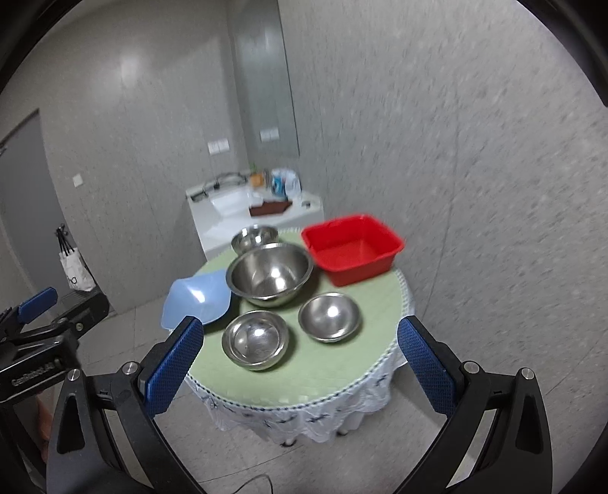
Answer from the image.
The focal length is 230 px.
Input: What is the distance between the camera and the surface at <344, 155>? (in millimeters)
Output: 863 mm.
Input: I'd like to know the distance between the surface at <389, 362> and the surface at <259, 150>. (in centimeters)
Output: 163.5 cm.
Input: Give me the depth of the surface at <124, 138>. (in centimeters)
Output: 128.0 cm.
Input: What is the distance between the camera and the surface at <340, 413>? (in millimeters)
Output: 382 mm.
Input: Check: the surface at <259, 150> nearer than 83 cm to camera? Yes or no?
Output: No.
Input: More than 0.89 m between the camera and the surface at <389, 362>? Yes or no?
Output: No.
